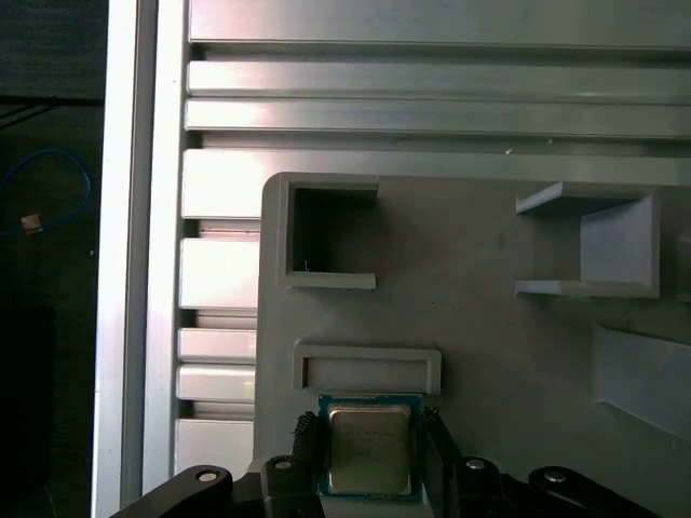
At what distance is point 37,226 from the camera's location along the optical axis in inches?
41.93

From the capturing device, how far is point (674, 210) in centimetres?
17.9

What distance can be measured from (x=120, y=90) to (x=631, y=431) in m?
0.267

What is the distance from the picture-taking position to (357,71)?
0.190 meters

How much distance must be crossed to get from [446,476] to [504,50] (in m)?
0.176

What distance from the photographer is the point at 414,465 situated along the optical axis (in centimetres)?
14.4

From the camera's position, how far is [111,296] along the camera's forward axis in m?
0.188

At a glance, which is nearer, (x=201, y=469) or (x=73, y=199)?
(x=201, y=469)

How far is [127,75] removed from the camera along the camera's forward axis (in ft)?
0.626

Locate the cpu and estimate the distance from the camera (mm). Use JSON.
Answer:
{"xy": [370, 444], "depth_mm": 144}

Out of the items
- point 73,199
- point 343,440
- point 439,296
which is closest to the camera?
point 343,440

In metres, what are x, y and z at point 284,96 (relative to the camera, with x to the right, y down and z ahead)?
(-0.028, -0.076, 0.192)

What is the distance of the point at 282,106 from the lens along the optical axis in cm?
19.1

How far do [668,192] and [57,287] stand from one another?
4.028 feet

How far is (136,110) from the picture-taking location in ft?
0.627

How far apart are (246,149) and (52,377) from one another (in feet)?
3.740

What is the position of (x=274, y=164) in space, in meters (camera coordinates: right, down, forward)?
(-0.032, -0.044, 0.190)

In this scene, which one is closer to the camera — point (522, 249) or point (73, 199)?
point (522, 249)
